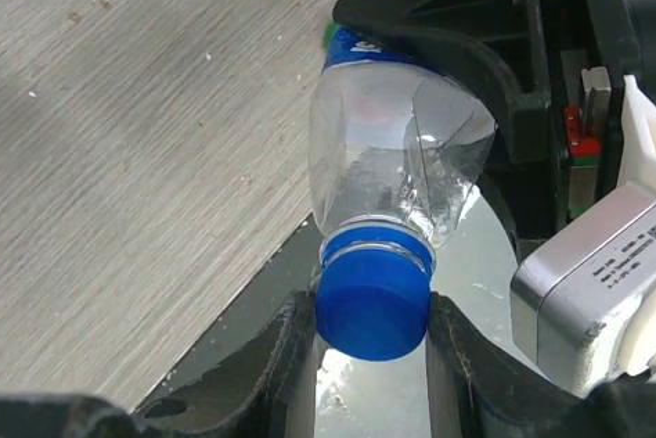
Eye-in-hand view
What is the camera-frame offset (left/right, up/down, forward/back) of the blue label at <348, 49> relative to the small round blue plastic cap at <372, 298>? [mm] Use signs: + is right and down and forward.

(-11, -84, 77)

Does the small round blue plastic cap at <372, 298> measure over 50 mm across? (Y/N)

N

On the screen, to get to the small round blue plastic cap at <372, 298>, which vertical direction does the bottle need to take?

down

